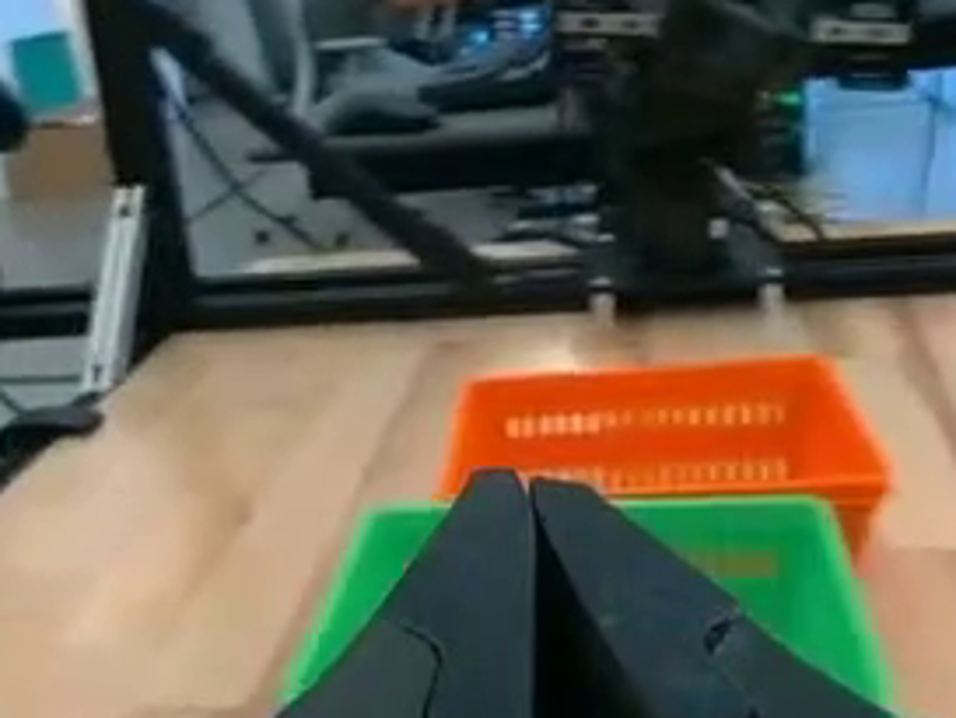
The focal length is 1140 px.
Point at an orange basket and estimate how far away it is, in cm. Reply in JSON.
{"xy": [747, 429], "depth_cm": 48.4}
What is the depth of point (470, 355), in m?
0.707
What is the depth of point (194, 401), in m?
0.689
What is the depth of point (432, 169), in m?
1.074
